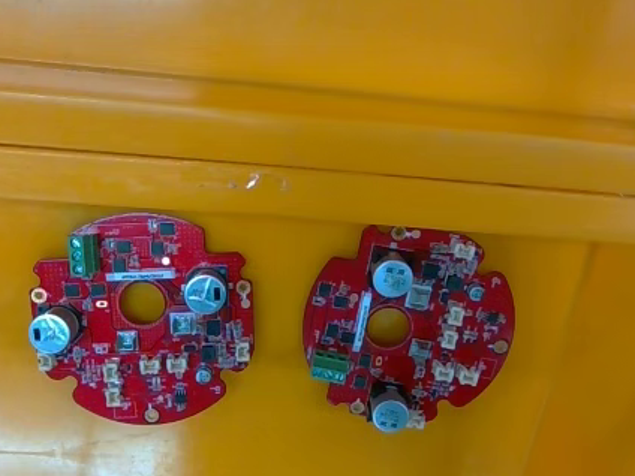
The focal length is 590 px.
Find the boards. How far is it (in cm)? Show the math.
Location: (140, 318)
Endpoints: (33, 319), (252, 319)
Size in the image = 252 - 33 = 219 px
Real size ≈ 8.7 cm
Distance from the camera = focal length × real size / size in the image = 590 × 8.7 / 219 = 23.4 cm
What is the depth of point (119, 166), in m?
0.170
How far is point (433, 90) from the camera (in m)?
0.229
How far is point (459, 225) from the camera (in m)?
0.183
